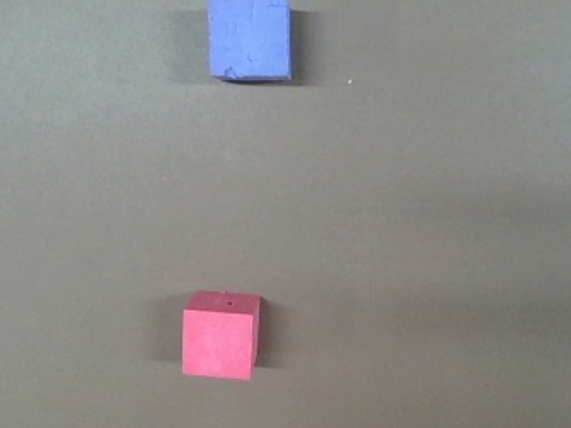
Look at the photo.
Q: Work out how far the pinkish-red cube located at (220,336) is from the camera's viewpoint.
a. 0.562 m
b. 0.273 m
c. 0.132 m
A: a
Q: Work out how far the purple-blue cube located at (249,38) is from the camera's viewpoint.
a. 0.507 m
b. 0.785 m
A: a
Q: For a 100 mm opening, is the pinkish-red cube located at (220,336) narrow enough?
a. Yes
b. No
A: a
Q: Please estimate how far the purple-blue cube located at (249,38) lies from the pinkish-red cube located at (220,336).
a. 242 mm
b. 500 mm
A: a
